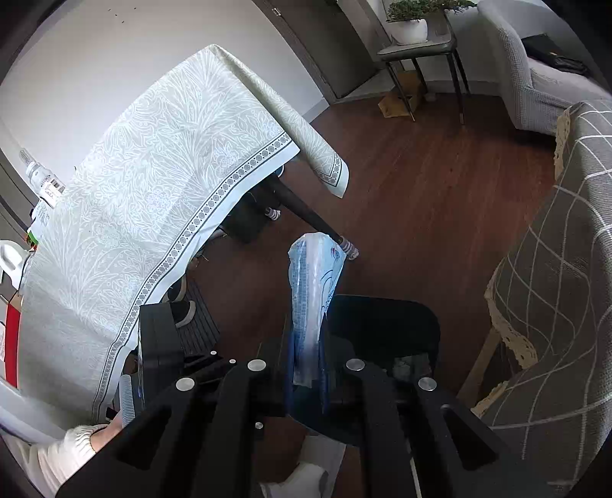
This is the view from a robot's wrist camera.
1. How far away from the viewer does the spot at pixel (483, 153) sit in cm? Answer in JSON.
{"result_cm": 68.6}
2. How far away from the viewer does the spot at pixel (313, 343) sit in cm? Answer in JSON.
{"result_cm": 10.0}
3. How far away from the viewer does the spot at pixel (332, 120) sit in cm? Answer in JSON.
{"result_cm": 161.1}
